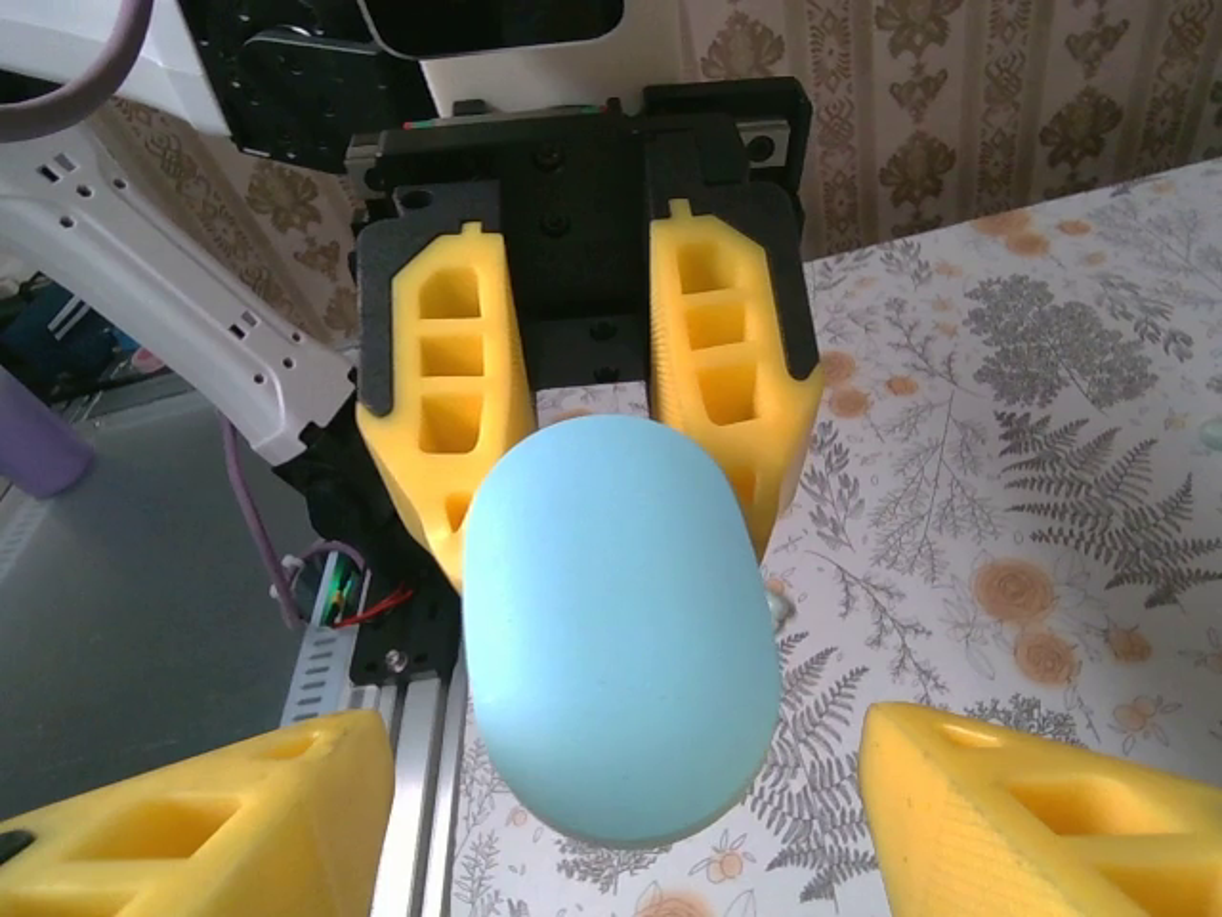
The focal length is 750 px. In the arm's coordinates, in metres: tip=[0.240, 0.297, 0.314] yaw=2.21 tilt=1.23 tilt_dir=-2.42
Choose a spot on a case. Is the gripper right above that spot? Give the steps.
Case: pixel (621, 631)
Going straight down, the gripper lands at: (626, 742)
Gap right in the picture: about 0.002 m
Gap up in the picture: about 0.008 m
Picture right, in the arm's axes = (cos(yaw), sin(yaw)) = (cos(2.21), sin(2.21)) = (-0.597, 0.803)
Picture up, in the arm's axes = (-sin(yaw), cos(yaw)) = (-0.803, -0.597)
Move = gap right * picture right + gap up * picture up = 0.002 * (-0.597, 0.803) + 0.008 * (-0.803, -0.597) = (-0.008, -0.003) m
New position = tip + move = (0.240, 0.297) + (-0.008, -0.003) = (0.232, 0.294) m
Distance to move = sqrt((-0.008)^2 + (-0.003)^2) = 0.009 m
Lined up (within 0.02 m)? 0.009 < 0.02, so yes
